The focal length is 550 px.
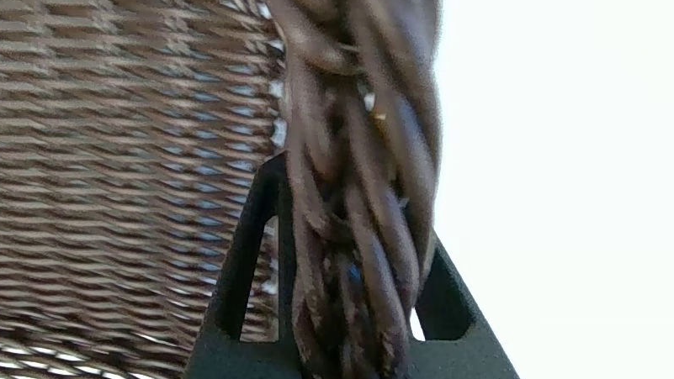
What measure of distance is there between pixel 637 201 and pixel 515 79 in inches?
4.28

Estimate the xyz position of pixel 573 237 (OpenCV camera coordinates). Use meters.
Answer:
(0.149, 0.031, 0.367)

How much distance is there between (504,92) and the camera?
33.5cm

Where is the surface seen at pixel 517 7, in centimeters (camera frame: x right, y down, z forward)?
(9.9, -10.2, 31.7)

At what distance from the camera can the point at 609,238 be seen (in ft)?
1.199

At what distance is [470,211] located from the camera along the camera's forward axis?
36.5 centimetres

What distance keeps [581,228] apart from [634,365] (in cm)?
11.0

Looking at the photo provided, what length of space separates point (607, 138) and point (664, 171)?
39 millimetres

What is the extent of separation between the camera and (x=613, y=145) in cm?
34.3

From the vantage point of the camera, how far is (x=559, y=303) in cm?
38.6

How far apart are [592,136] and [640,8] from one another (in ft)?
0.240

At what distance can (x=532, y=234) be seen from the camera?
14.52 inches

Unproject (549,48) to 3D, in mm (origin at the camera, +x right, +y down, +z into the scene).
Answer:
(119, -80, 324)

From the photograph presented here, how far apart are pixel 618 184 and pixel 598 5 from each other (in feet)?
0.356

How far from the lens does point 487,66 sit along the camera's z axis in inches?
13.00

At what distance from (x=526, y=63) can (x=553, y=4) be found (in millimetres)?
34

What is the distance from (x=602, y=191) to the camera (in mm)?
354

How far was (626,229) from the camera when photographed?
1.188 ft
